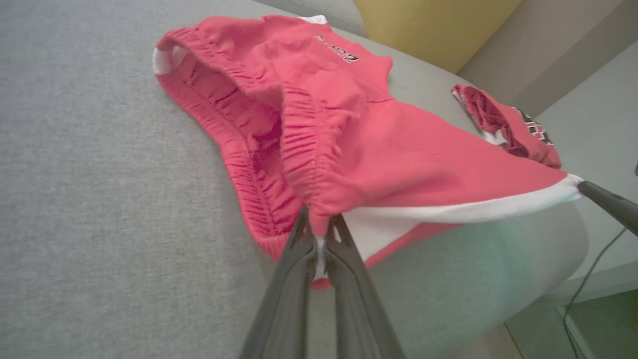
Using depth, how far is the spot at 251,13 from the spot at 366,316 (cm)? About 36.9 centimeters.
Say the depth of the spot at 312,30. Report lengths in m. Maybe 0.311 meters.
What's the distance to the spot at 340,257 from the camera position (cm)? 7.6 centimeters or so.
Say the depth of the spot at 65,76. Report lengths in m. Maybe 0.153 meters.
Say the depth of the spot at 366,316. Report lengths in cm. 5.9 centimeters, roughly.
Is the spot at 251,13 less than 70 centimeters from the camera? yes
